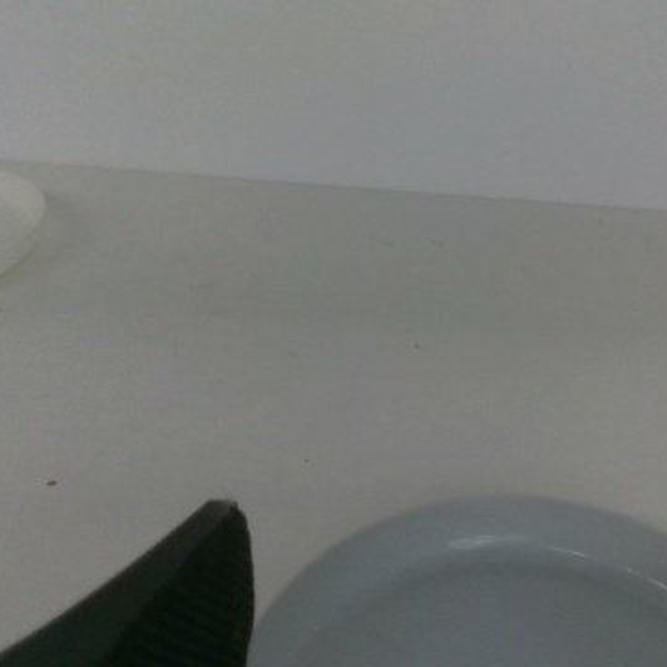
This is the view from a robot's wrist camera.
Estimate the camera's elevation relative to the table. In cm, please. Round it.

24

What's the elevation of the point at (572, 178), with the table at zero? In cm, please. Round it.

2

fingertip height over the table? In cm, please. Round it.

15

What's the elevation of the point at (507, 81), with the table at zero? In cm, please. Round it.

9

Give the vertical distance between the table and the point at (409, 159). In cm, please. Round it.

3

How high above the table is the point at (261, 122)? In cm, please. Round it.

5

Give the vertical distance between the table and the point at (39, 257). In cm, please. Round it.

0

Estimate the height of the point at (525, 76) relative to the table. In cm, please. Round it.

9

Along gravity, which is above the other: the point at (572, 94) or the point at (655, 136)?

point at (572, 94)

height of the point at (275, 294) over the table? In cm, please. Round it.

0

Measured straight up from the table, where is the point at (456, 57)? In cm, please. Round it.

10

